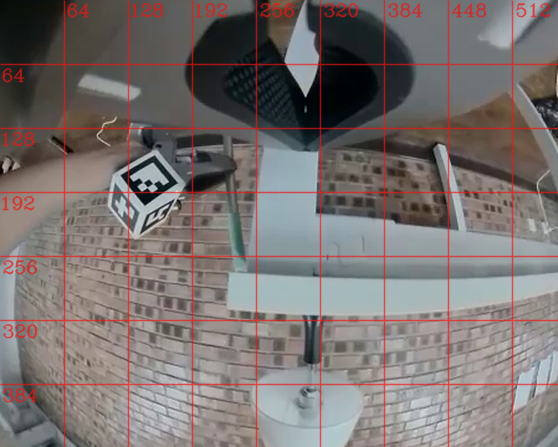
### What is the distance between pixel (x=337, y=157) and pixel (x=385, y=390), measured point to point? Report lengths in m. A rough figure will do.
1.07 metres

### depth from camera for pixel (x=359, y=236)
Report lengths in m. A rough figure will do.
0.14 metres

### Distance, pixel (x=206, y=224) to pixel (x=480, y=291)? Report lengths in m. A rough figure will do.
0.88 metres

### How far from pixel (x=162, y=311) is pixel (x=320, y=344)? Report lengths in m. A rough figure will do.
0.76 metres

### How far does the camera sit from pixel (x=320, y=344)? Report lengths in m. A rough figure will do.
0.30 metres

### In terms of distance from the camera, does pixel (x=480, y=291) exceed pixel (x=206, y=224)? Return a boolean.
false

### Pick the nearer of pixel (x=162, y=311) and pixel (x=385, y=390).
pixel (x=385, y=390)

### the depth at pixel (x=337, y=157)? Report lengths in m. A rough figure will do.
0.86 metres

